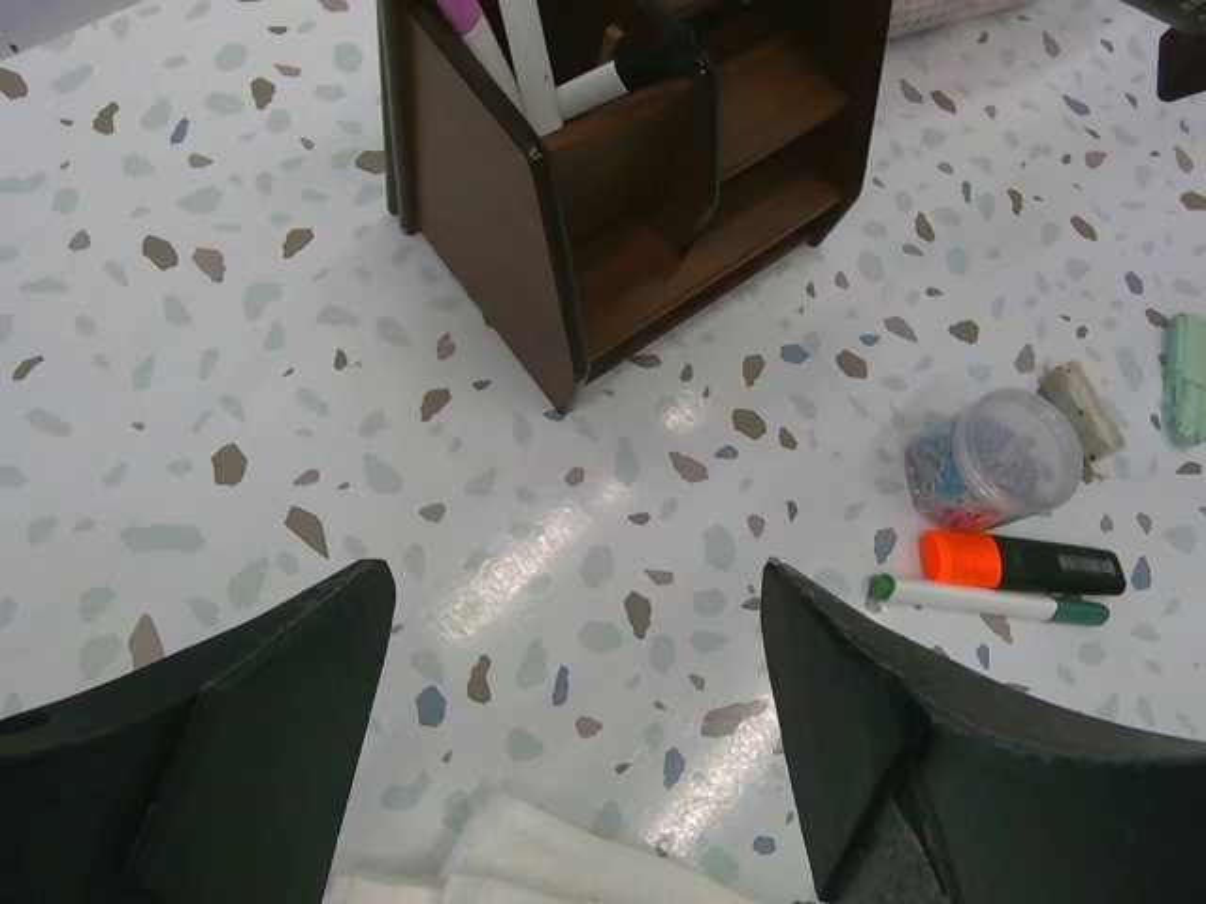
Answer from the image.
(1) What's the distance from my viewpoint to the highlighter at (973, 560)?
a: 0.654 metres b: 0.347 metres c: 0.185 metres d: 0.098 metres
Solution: b
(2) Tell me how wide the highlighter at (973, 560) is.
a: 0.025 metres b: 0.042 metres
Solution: a
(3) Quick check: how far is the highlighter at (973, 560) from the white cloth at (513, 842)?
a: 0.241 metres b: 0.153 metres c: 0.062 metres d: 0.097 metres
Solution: a
